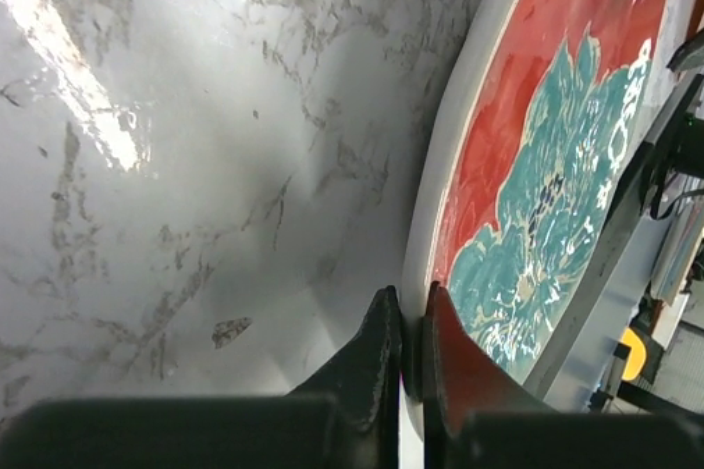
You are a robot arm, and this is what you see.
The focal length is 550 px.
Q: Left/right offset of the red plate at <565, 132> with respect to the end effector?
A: Measured sideways from the fingers, the position of the red plate at <565, 132> is 65mm right.
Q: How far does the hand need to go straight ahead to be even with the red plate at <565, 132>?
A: In the gripper's forward direction, the gap from the tips to the red plate at <565, 132> measures 102mm.
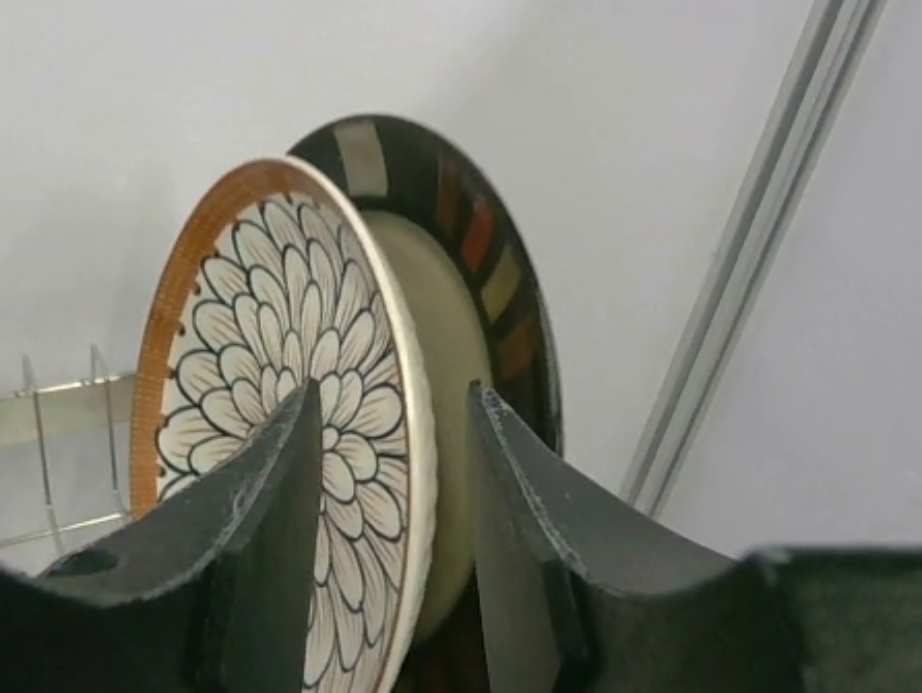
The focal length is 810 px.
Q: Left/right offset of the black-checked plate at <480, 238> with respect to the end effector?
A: Measured sideways from the fingers, the position of the black-checked plate at <480, 238> is 25mm right.
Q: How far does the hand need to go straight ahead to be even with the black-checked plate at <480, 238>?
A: In the gripper's forward direction, the gap from the tips to the black-checked plate at <480, 238> measures 82mm.
